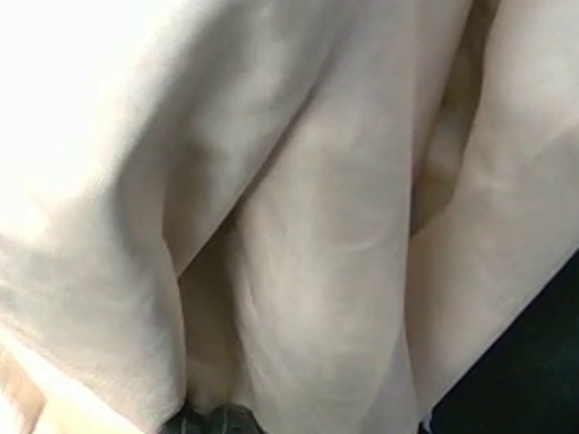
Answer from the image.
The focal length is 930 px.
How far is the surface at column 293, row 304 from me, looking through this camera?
0.116 metres
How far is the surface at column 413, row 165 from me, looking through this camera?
0.121 metres
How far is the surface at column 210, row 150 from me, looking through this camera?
0.106 metres
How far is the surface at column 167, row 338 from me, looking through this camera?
0.121 metres
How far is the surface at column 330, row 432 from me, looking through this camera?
0.123 metres
